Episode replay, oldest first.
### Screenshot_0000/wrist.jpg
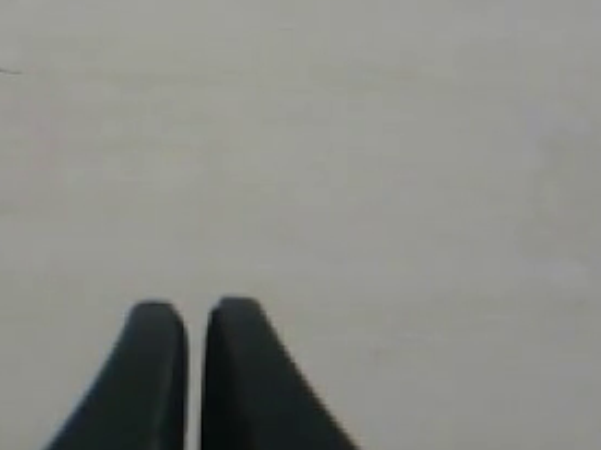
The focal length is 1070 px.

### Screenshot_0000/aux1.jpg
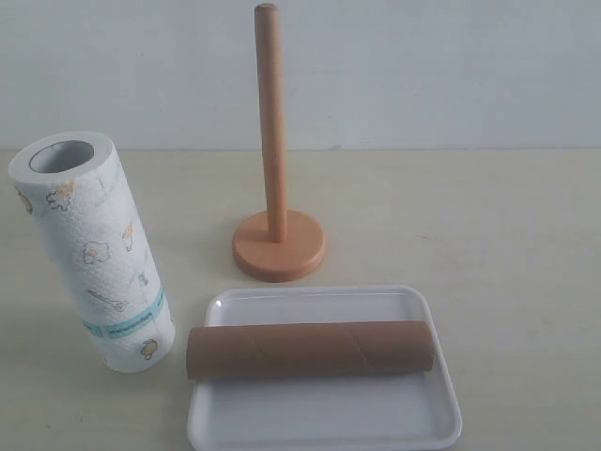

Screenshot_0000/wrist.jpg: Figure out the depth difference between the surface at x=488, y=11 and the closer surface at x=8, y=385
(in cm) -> 17.9
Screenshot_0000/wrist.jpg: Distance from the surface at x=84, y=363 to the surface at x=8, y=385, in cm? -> 2.5
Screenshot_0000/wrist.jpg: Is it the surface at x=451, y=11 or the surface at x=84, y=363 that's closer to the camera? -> surface at x=84, y=363
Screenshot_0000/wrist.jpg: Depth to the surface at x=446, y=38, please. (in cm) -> 50.0
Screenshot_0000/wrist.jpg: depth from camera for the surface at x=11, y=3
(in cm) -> 51.2
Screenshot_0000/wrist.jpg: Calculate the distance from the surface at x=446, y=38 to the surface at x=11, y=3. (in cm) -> 21.1
